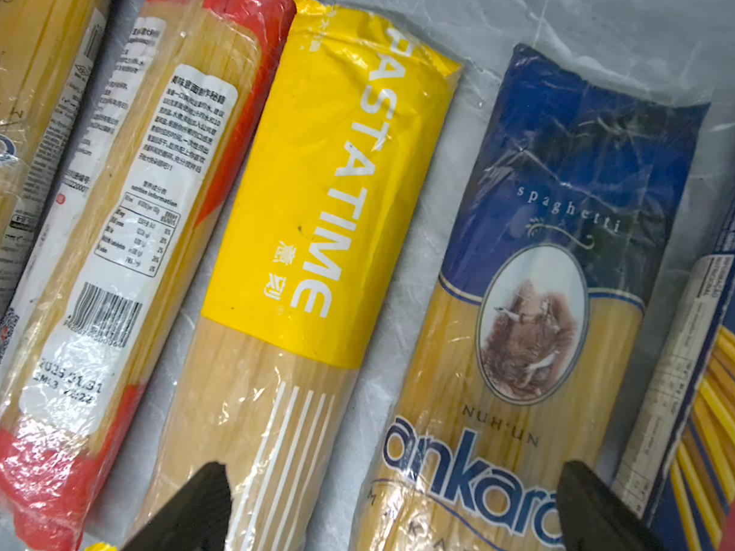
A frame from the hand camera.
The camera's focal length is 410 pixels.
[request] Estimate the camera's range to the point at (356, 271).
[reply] approximately 0.169 meters
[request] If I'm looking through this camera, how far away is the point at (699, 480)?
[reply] approximately 0.120 meters
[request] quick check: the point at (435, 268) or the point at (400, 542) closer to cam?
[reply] the point at (400, 542)
